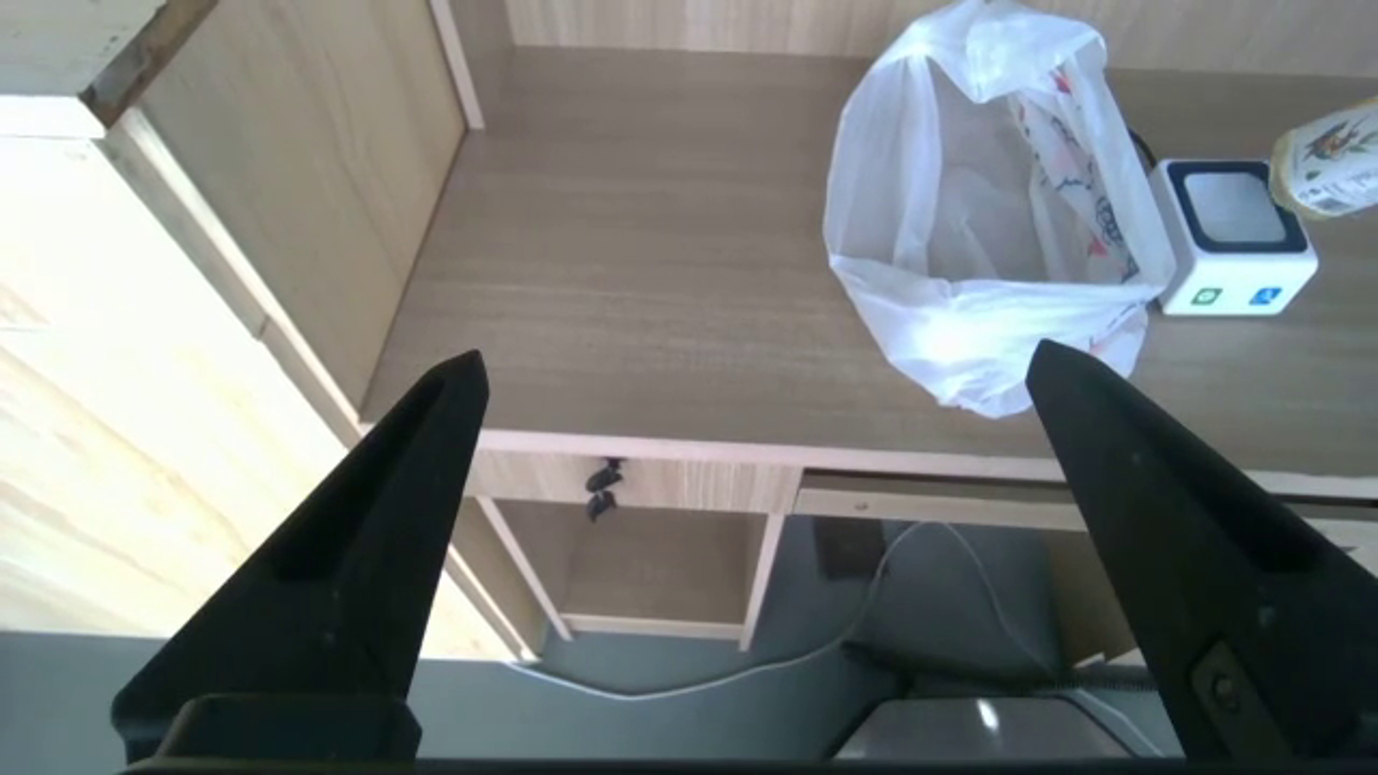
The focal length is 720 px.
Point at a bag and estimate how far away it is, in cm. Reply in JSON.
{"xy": [980, 194], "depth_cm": 60.0}
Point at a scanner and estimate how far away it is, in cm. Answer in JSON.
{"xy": [1234, 237], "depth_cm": 51.8}
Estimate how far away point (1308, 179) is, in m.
0.471
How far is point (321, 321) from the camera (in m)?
0.438
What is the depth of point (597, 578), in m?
1.030
